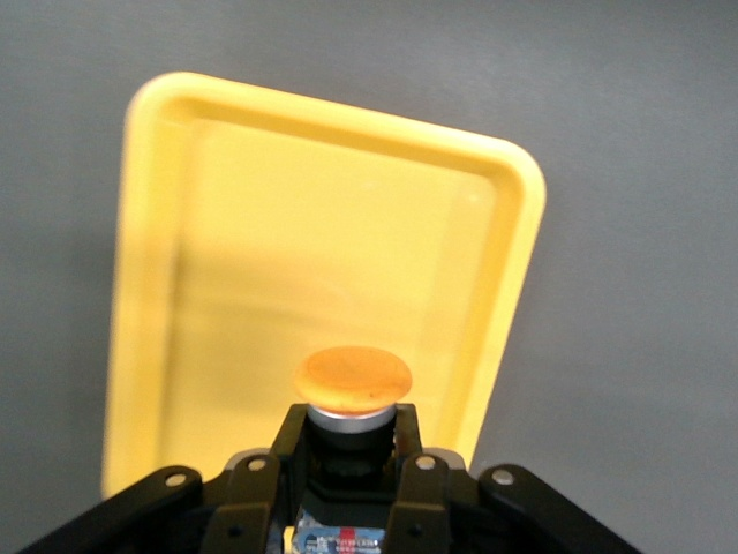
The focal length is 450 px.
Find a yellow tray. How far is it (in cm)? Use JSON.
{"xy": [295, 225], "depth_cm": 31.4}
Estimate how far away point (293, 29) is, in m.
0.288
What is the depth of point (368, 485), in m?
0.141
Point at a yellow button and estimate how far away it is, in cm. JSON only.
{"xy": [341, 380], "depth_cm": 13.8}
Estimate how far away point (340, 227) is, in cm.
31.5
